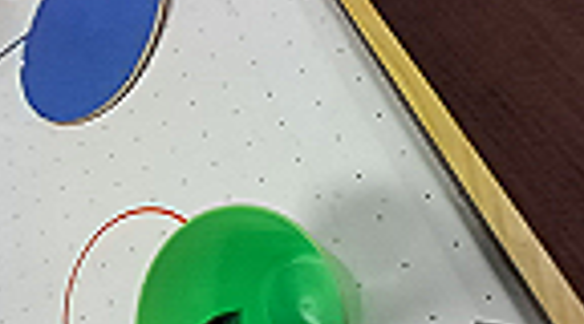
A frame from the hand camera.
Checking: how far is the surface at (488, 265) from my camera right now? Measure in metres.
From the viewpoint of this photo, the surface at (488, 265) is 0.160 metres away.

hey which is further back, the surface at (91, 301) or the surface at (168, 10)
Between the surface at (168, 10) and the surface at (91, 301), the one that lies farther from the camera is the surface at (168, 10).

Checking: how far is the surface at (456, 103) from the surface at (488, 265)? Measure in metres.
The surface at (456, 103) and the surface at (488, 265) are 0.891 metres apart.

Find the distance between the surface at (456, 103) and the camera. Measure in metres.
The surface at (456, 103) is at a depth of 0.957 metres.

